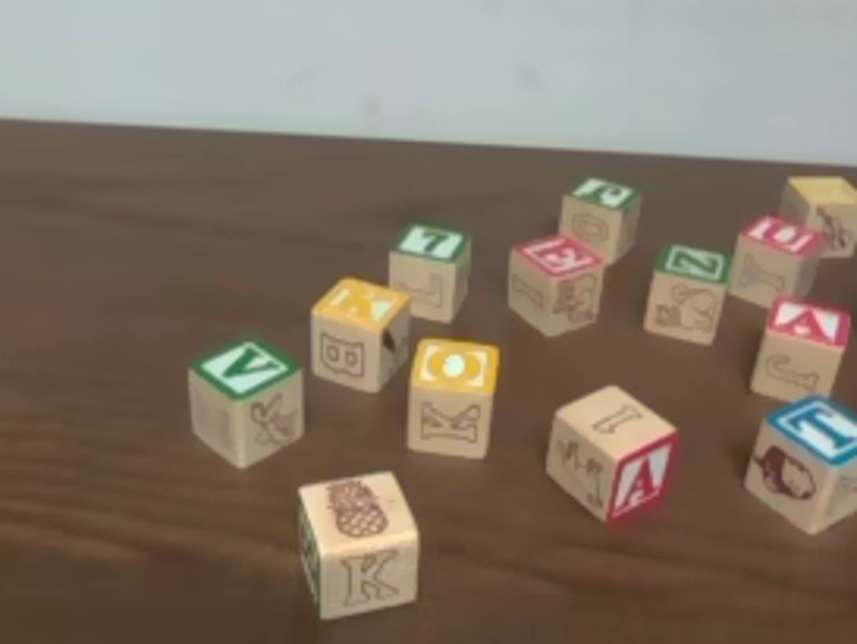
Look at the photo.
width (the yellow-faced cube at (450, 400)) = 0.029 m
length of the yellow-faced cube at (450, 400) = 0.041 m
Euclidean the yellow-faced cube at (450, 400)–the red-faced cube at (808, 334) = 0.145 m
